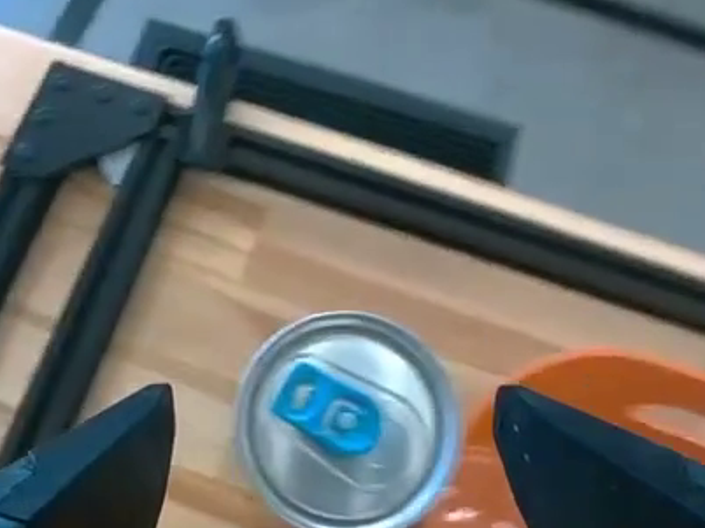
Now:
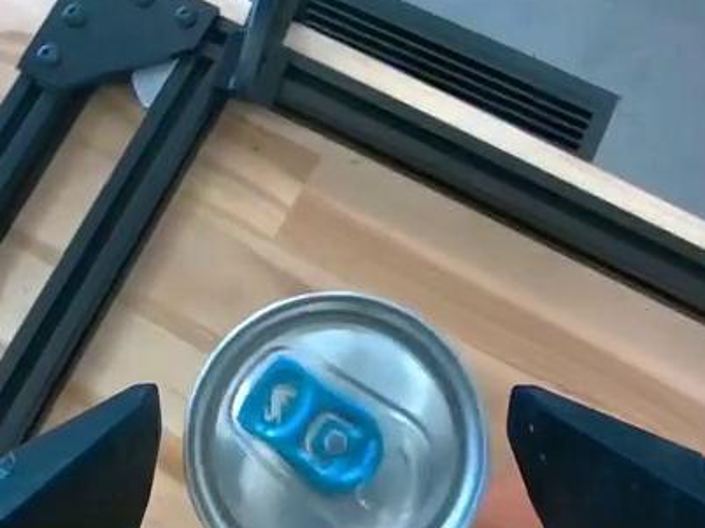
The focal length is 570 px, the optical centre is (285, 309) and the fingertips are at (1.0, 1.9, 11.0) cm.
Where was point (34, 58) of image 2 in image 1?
[15, 155]
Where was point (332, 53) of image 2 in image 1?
[270, 121]
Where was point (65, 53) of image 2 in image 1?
[41, 148]
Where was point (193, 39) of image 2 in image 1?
[150, 124]
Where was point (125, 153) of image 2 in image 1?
[102, 225]
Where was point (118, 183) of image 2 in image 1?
[100, 251]
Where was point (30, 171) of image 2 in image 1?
[19, 250]
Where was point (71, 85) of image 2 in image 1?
[48, 173]
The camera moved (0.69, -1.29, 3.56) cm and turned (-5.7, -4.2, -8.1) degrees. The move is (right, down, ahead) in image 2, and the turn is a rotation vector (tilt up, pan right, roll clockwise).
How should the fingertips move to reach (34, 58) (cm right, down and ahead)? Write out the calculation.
Same point in image 1: (15, 155)
Lens distortion: small
With the camera's turn undone = (15, 155) rotated by (5.7, 4.2, 8.1) degrees = (84, 64)
Parallax in x = 84 − 34 = 50 px
Pixels from centre = 84 − 285 = -201 px
Depth = (focal length × move right − pixels from centre × move ahead) / parallax = (570 × 0.69 − (-201) × 3.56) / 50 = (393.3 − (-715.56)) / 50 = 1108.86 / 50 = 22.2 cm
Right of the camera ≈ -9.9 cm
Down from the camera ≈ -9.9 cm
From the fingertips = (right, down, depth) − fingertips = (-9.9, -9.9, 22.2) − (1.0, 1.9, 11.0) = (-10.9, -11.8, 11.2) cm
Between the fingers? no
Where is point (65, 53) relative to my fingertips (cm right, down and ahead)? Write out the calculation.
Same point in image 1: (41, 148)
Lens distortion: small
With the camera's turn undone = (41, 148) rotated by (5.7, 4.2, 8.1) degrees = (110, 60)
Parallax in x = 110 − 65 = 45 px
Pixels from centre = 110 − 285 = -175 px
Depth = (focal length × move right − pixels from centre × move ahead) / parallax = (570 × 0.69 − (-175) × 3.56) / 45 = (393.3 − (-623)) / 45 = 1016.3 / 45 = 22.6 cm
Right of the camera = (x − centre x) × depth / focal length = (65 − 285) × 22.6 / 570 = -8.7 cm
Down from the camera = (y − centre y) × depth / focal length = (53 − 309) × 22.6 / 570 = -10.2 cm
From the fingertips = (right, down, depth) − fingertips = (-8.7, -10.2, 22.6) − (1.0, 1.9, 11.0) = (-9.7, -12.1, 11.6) cm
Between the fingers? no
